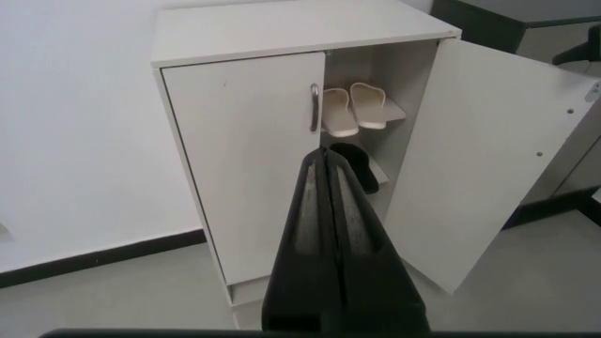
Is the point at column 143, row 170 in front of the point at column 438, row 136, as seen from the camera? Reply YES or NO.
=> NO
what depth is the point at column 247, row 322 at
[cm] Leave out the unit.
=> 97.7
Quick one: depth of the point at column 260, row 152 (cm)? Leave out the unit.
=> 59.2
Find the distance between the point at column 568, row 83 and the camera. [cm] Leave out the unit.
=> 47.4
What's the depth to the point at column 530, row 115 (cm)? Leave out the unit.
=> 53.3
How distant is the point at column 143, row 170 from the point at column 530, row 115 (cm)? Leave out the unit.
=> 94.1
